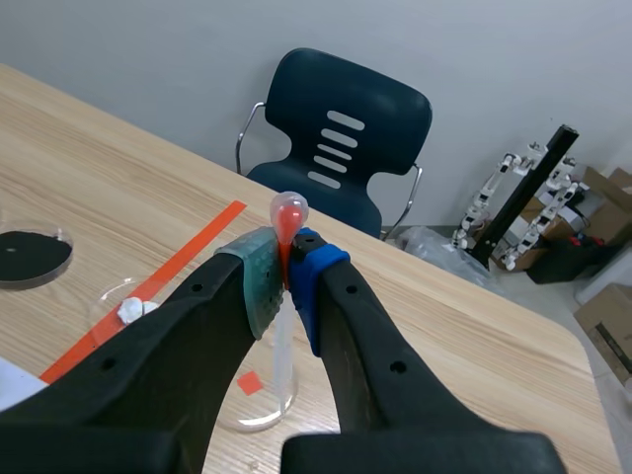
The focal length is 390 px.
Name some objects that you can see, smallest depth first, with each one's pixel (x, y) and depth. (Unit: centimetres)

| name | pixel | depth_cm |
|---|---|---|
| clear petri dish | [264, 388] | 36.1 |
| orange paper square | [250, 383] | 36.1 |
| orange tape strip | [111, 324] | 36.2 |
| white cotton ball | [129, 310] | 36.5 |
| white cotton ball | [148, 306] | 37.5 |
| clear petri dish | [112, 298] | 38.3 |
| clear petri dish | [33, 254] | 39.1 |
| dark blue chair | [346, 122] | 109.3 |
| clear plastic bag | [425, 243] | 169.6 |
| cardboard box | [606, 318] | 170.8 |
| cardboard box | [611, 222] | 177.7 |

